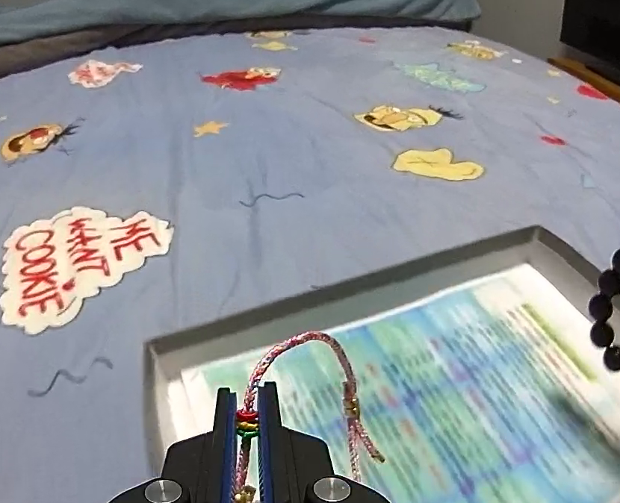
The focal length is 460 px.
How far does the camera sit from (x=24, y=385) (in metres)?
0.24

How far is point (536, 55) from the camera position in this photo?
1.67 m

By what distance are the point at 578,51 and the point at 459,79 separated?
115.3 centimetres

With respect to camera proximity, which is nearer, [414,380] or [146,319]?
[414,380]

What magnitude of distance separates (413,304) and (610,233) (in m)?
0.25

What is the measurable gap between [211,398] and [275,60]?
2.360ft

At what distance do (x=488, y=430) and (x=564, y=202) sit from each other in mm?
302

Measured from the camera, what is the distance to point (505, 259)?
1.061ft

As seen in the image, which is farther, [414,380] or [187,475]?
[414,380]

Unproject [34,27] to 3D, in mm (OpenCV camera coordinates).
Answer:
(-609, -539, 831)

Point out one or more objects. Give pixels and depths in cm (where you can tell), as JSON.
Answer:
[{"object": "grey tray", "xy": [160, 382], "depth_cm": 23.3}, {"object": "pink braided cord bracelet", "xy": [309, 371]}]

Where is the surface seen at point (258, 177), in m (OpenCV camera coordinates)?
(-0.049, -0.073, 0.446)

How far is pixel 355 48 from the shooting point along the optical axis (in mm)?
885

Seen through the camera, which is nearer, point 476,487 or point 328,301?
point 476,487

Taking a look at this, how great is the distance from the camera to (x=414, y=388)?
0.25 m

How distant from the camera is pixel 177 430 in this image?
22.5cm

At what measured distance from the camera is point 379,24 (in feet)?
3.63

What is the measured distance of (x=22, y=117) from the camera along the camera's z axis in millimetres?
603
